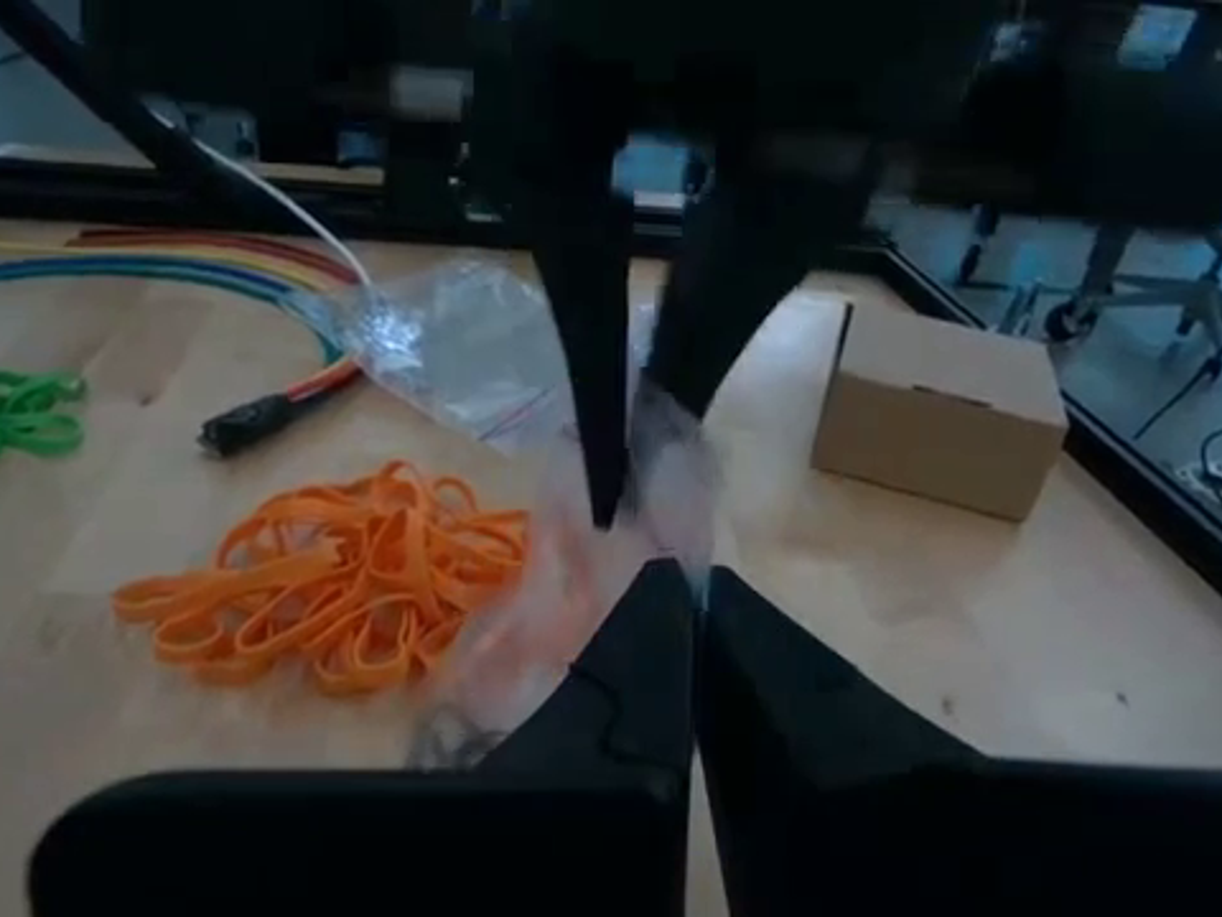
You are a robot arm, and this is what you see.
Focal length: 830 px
Give your best guess for how wide the cardboard box near (940,416) is. (in centimetres) Tell me briefly. Best guess: 10.2 centimeters.
What depth would a depth sensor at the camera report for the cardboard box near (940,416), in centimetres? Tell me briefly. 37.4 centimeters or so.
I want to know how far the plastic bag near (467,714) is from the camera. (in centimetres) Tell me briefly. Approximately 25.1 centimeters.
